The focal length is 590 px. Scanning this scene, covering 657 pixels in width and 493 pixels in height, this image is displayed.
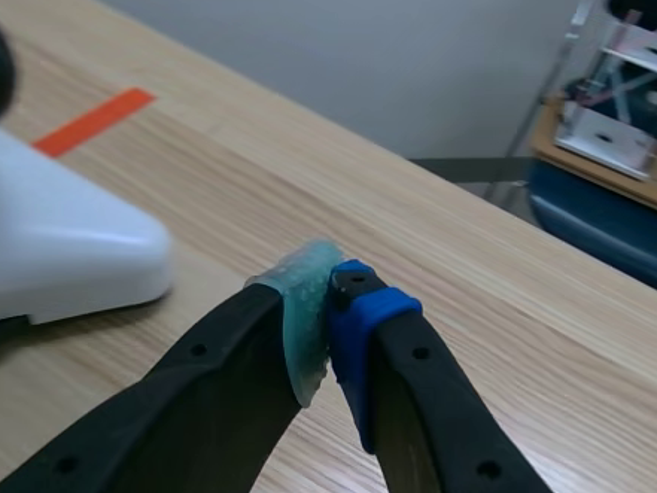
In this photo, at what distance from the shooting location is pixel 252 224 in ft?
1.164

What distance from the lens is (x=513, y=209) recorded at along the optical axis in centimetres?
100.1

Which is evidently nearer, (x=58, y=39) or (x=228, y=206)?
(x=228, y=206)

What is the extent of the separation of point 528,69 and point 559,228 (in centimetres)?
52.2

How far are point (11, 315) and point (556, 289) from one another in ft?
0.953

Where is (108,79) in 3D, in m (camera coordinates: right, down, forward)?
(-0.154, -0.117, 0.429)

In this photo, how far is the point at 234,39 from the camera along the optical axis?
3.418 ft

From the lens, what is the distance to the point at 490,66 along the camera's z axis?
1.233 m

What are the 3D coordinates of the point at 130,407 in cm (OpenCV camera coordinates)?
(-2.6, 2.1, 7.7)

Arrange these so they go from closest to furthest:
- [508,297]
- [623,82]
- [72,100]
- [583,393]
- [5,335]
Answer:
1. [5,335]
2. [583,393]
3. [508,297]
4. [72,100]
5. [623,82]

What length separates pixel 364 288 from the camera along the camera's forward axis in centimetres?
11.3

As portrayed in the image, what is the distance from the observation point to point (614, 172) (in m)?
0.922

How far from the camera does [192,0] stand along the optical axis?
968 millimetres

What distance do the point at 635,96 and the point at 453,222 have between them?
34.86 inches

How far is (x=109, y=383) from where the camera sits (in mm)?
275

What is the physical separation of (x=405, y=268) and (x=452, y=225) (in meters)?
0.053

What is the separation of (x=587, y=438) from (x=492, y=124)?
115.9cm

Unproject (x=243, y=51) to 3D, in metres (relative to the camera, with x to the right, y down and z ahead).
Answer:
(-0.148, -0.346, 1.065)

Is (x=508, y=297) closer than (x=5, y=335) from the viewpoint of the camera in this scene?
No

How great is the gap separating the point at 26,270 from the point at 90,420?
209 mm

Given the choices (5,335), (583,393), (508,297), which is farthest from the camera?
(508,297)

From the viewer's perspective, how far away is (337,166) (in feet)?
1.315

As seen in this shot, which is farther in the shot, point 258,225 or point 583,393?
point 258,225
